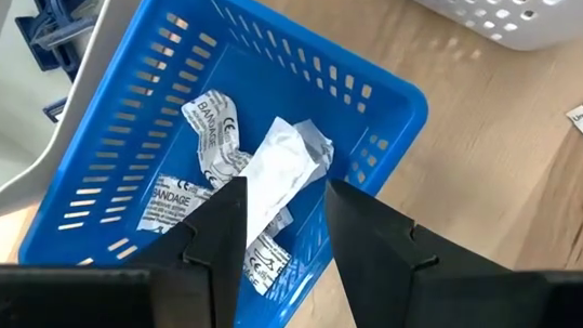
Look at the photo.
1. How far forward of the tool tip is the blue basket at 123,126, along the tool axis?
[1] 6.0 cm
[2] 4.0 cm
[1] 6.0 cm
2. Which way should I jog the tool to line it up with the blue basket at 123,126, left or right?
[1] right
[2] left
[2] left
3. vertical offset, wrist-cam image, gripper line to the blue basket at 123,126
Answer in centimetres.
0.5 cm up
